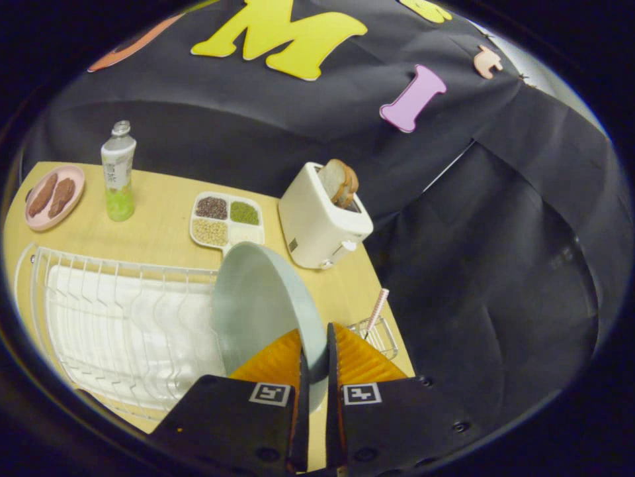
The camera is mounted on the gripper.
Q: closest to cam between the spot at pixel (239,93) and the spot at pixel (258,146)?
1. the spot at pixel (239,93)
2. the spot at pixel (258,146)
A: 1.
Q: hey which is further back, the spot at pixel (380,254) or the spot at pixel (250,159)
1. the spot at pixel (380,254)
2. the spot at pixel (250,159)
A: 1.
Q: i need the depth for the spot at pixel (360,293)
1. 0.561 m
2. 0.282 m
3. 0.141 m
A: 1.
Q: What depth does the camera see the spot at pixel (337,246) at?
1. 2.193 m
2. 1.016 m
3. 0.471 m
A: 3.
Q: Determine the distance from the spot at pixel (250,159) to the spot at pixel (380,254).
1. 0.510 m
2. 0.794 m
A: 2.
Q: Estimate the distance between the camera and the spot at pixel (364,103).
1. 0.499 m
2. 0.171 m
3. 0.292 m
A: 1.
